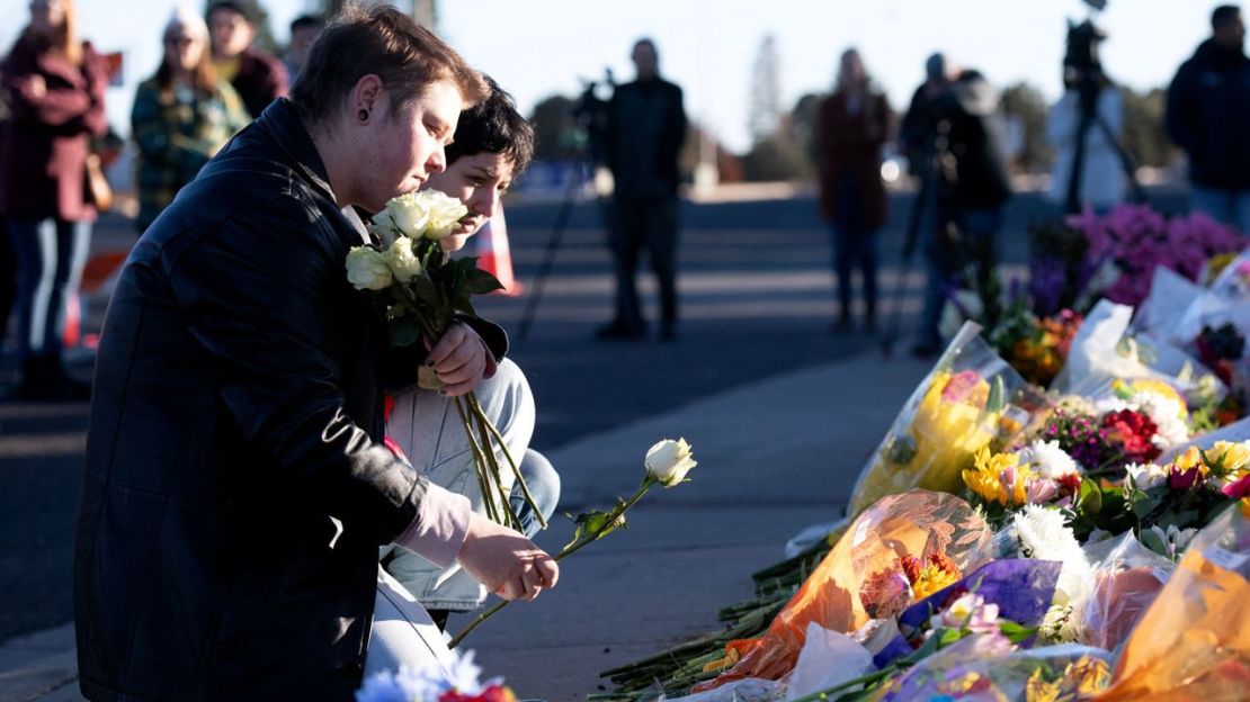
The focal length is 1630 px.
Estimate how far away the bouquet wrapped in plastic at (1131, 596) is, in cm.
282.4
